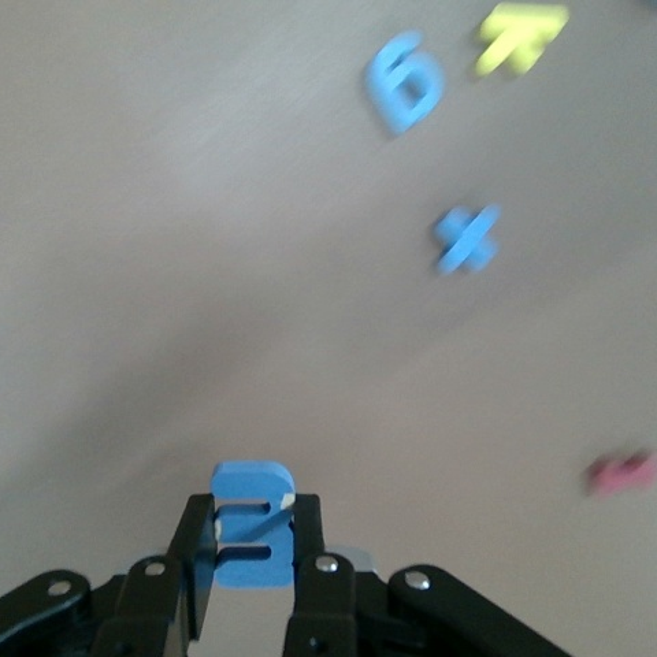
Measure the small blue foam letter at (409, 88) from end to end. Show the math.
Physical span ≈ 3.3 cm
Edge pixels: (384, 47), (426, 116)
Span in the image = √((426 − 384)² + (116 − 47)²) = 81 px
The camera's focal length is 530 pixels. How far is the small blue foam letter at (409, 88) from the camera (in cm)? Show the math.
Distance = focal length × physical span / span in the image = 530 × 3.3 / 81 = 21.6 cm
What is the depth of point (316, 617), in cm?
9.4
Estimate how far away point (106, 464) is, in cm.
24.7
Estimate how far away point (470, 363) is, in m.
0.258
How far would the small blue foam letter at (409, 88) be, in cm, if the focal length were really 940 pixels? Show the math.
Distance = focal length × physical span / span in the image = 940 × 3.3 / 81 = 38.3 cm
